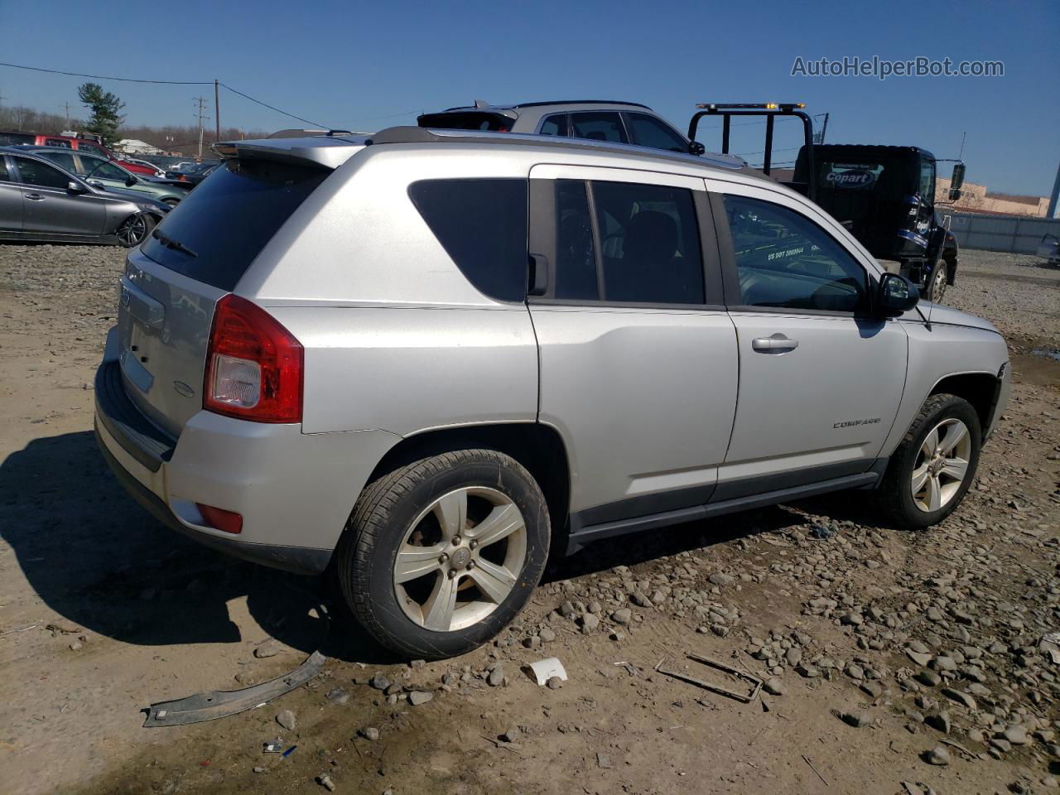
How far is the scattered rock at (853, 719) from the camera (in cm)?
298.1
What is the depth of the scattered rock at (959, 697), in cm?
314.8
